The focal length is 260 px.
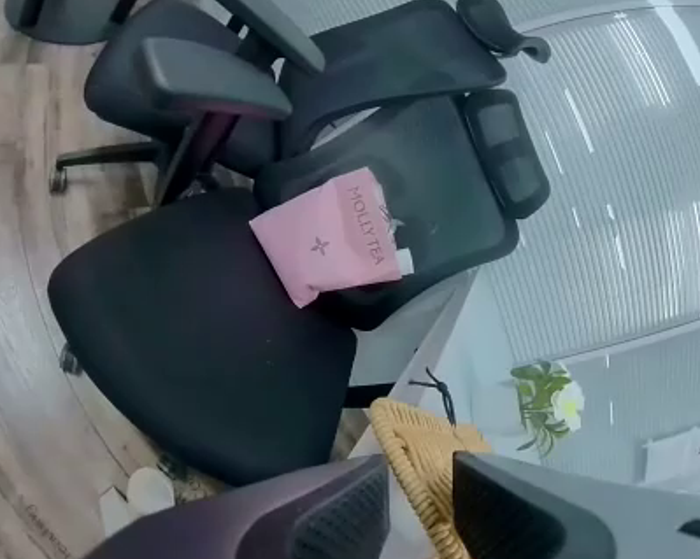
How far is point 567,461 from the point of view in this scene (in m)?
0.72

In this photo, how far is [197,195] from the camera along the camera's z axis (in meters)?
0.47

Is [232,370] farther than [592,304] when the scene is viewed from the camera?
No

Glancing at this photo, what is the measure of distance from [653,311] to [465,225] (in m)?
0.72

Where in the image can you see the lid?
(425, 470)

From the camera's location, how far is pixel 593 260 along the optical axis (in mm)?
603

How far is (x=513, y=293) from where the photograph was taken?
75.1 cm

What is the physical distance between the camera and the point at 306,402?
48.0cm

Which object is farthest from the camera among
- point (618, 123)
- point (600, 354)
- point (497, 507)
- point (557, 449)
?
point (557, 449)

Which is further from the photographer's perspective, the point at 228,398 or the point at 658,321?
the point at 658,321

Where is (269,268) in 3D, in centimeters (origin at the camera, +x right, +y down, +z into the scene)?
(-16.5, -2.3, 55.8)

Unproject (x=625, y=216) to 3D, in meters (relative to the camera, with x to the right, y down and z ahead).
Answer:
(0.792, -0.238, 0.531)

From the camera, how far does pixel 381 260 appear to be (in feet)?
1.77

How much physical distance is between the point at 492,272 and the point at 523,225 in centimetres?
18.1

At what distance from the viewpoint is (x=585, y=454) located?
67.5 cm

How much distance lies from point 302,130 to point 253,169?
0.14 m

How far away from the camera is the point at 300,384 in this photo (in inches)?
19.36

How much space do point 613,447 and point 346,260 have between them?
1.30 metres
